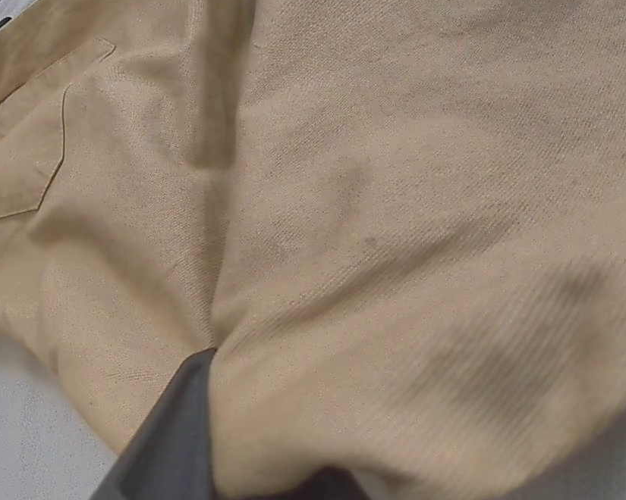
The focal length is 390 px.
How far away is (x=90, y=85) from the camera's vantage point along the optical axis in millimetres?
142

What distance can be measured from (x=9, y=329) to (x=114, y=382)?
0.256 ft

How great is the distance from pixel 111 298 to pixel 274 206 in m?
0.07

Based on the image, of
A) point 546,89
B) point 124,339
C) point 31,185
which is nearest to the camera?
point 546,89

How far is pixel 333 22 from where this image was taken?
12.4 centimetres

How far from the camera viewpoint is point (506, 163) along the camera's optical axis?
0.08 m

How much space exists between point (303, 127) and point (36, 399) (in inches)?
6.62

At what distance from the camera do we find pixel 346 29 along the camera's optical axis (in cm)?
12.1

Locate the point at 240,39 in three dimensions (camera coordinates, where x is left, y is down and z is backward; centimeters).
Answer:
(2.7, -8.5, -14.2)

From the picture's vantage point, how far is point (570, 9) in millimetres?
87

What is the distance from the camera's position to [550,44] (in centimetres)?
8.9

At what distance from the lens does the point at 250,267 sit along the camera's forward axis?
9.3cm

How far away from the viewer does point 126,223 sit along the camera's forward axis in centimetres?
11.8

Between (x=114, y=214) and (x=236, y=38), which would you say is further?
(x=236, y=38)

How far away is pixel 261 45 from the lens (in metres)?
0.13

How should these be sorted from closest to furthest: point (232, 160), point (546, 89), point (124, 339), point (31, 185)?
point (546, 89)
point (124, 339)
point (232, 160)
point (31, 185)

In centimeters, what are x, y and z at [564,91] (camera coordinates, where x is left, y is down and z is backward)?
(-6.2, -3.4, -8.4)

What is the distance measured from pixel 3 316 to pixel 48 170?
0.223 feet

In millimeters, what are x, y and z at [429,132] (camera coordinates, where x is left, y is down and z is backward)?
(-28, -27, -92)

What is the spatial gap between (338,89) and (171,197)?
0.06 metres

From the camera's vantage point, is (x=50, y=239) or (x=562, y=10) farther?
(x=50, y=239)

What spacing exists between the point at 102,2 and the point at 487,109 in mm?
216

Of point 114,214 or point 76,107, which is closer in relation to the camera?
point 114,214
